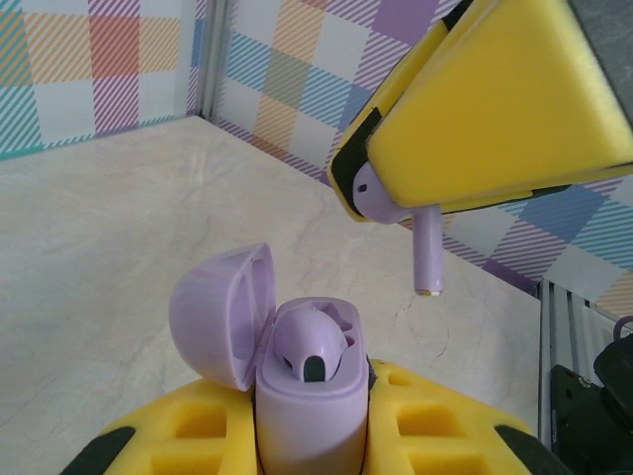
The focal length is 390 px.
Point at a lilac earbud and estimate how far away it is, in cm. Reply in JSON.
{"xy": [309, 340], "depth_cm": 6.5}
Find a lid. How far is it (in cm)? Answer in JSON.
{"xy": [223, 304], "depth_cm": 6.2}
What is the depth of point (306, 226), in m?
0.58
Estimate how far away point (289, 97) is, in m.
0.75
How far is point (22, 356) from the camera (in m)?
0.31
